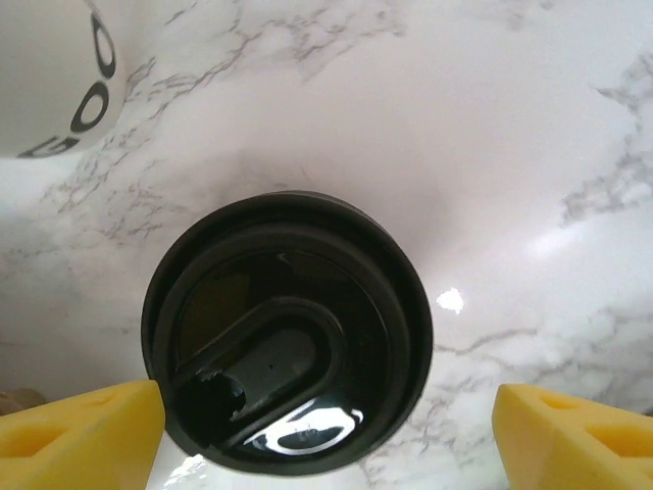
If the hand keeps moving straight where it points, how far until the fingertips are level with the round black lid at pixel (288, 331), in inches? Return JSON. Answer: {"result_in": 0.9}
the move, not forward, that aims the claw at the round black lid at pixel (288, 331), in inches? Return JSON. Positive means right and up. Answer: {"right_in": -0.4, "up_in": 0.1}
